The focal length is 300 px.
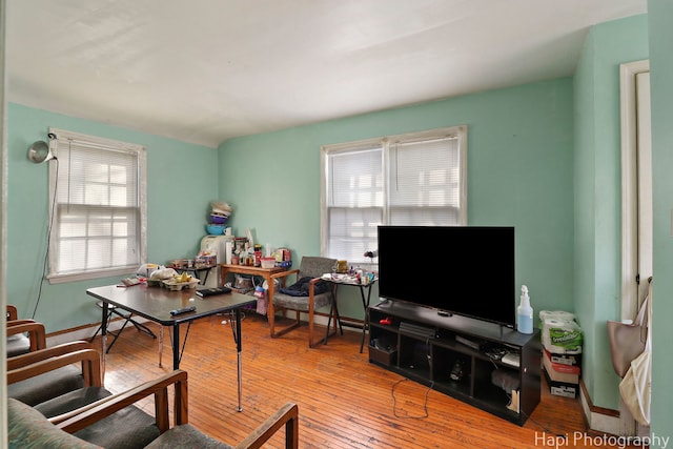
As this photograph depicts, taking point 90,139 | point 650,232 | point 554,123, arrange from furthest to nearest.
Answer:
point 90,139 → point 554,123 → point 650,232

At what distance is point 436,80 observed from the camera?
2.84 m

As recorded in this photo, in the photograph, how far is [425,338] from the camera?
2.54m

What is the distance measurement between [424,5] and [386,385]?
2.78 m

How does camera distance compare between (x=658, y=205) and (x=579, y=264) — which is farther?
(x=579, y=264)

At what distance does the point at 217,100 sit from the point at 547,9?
2.96m

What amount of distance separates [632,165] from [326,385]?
268 centimetres

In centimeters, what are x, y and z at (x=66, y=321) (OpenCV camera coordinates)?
(-307, 110, 346)

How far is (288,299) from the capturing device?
3.55 meters

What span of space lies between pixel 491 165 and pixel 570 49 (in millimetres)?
1059

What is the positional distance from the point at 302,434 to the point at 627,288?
2.26m

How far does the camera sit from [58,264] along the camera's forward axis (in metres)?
3.41

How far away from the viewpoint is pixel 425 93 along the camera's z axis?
312 centimetres

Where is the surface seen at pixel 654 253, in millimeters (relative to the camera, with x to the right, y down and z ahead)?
(1236, 114, 1181)

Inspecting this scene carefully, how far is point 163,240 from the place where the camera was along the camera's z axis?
4.33m

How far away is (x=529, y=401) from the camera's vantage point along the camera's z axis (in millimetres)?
2141

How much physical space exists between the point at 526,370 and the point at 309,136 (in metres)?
3.47

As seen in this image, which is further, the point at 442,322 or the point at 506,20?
the point at 442,322

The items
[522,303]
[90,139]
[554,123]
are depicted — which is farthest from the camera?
[90,139]

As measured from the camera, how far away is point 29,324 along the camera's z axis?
211 centimetres

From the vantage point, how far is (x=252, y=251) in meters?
4.48

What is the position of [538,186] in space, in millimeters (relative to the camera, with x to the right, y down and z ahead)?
(1877, -351, 2818)

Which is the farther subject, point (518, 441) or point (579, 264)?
point (579, 264)
